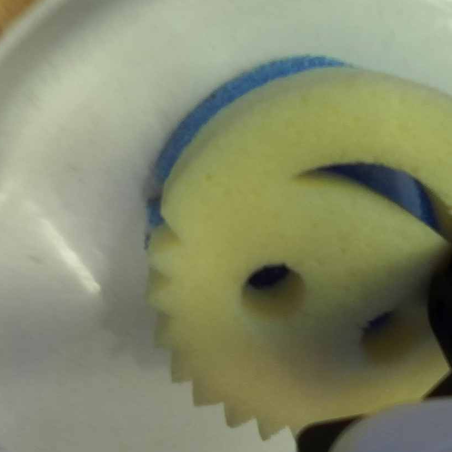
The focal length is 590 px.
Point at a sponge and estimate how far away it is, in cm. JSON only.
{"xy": [294, 260], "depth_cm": 14.4}
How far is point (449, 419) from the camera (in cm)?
7.6
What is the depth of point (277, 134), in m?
0.128
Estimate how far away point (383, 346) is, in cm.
16.1
